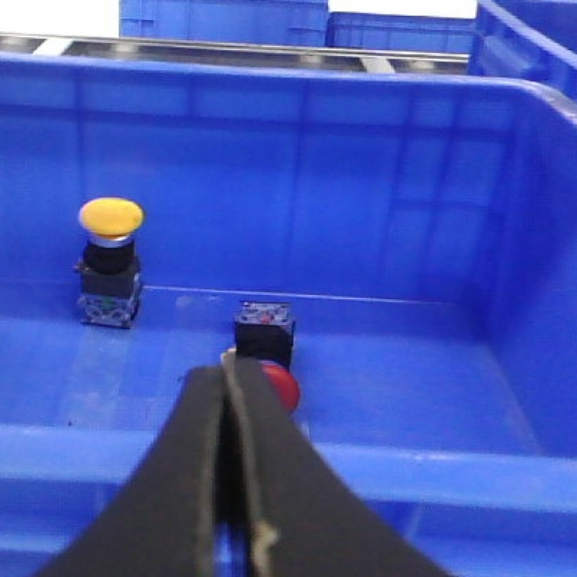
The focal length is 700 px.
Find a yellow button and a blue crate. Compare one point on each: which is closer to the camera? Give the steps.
Yellow button: pixel (106, 216), depth ≈ 42.7 cm
Blue crate: pixel (161, 9), depth ≈ 147.2 cm
Depths: 42.7 < 147.2
Closer: yellow button
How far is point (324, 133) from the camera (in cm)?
44.1
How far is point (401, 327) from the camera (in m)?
0.472
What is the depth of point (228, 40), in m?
1.494
